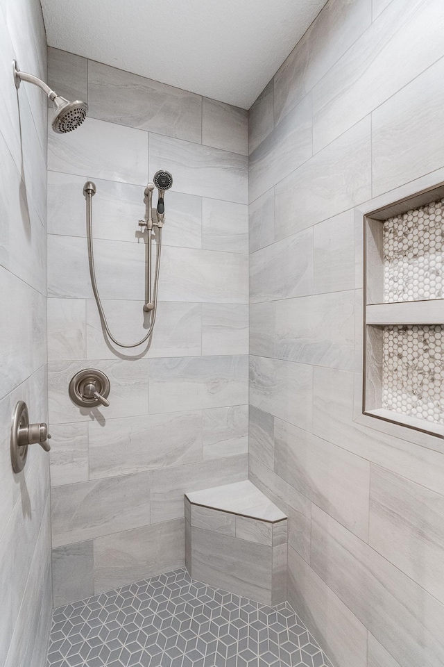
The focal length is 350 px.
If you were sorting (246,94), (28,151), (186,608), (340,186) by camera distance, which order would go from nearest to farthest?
(28,151) < (340,186) < (186,608) < (246,94)

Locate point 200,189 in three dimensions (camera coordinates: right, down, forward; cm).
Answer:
(-12, -77, 185)

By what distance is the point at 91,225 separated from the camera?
1.58m

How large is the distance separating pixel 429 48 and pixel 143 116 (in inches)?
49.9

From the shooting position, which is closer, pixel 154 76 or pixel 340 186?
pixel 340 186

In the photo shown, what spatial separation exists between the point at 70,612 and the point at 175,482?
687 mm

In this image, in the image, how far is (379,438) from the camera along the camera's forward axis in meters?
1.11

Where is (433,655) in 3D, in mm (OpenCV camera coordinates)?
(571, 870, 934)

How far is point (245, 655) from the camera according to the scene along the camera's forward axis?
132cm

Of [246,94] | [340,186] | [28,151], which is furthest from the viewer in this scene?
[246,94]

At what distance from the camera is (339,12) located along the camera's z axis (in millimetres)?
1280

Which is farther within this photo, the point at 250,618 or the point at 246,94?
the point at 246,94

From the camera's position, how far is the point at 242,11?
54.7 inches

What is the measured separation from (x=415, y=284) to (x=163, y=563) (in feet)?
5.78

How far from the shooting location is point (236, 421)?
1.95m

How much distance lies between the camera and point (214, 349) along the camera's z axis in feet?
6.21

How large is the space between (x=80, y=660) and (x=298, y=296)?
5.45 ft

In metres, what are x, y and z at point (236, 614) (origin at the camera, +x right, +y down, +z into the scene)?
(0.07, 1.23, 1.51)

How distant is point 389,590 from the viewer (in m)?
1.07

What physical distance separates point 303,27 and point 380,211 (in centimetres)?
98

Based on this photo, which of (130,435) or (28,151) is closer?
(28,151)

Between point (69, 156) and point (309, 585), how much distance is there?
7.03 feet

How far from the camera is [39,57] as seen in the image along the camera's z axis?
1.31 meters
